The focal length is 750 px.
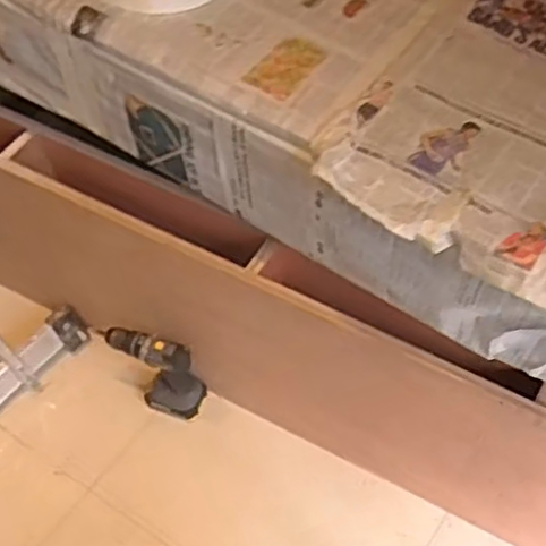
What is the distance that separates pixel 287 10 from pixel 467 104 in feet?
0.893

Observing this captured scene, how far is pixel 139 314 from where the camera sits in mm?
1453

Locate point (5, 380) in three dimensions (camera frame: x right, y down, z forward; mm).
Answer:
(-528, 218, 1525)

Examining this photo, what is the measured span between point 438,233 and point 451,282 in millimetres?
82

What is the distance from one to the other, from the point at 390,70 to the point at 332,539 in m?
0.835

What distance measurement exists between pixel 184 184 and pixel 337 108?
298 mm

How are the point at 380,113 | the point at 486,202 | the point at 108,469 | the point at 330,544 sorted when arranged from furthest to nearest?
the point at 108,469, the point at 330,544, the point at 380,113, the point at 486,202

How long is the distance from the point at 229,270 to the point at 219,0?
36.9 cm

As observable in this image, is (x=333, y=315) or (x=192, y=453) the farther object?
(x=192, y=453)

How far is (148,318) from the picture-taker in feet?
4.768

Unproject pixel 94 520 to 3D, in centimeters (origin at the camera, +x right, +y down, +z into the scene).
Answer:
(-33.1, 46.5, 139.1)

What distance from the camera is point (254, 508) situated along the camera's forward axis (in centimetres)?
134.9

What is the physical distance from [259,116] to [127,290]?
61.7cm

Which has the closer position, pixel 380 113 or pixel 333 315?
pixel 380 113

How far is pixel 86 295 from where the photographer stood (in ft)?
4.908

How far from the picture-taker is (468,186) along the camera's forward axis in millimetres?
826

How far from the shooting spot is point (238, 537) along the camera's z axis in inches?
52.39

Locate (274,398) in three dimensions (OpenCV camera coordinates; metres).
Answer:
(0.005, 0.239, 1.404)

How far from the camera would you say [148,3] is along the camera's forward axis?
1.003 m

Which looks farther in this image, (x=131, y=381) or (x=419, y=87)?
(x=131, y=381)

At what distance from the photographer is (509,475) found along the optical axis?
1.144 metres

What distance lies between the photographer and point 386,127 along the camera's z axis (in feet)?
2.885

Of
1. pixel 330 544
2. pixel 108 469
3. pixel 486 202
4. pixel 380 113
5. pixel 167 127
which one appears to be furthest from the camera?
pixel 108 469
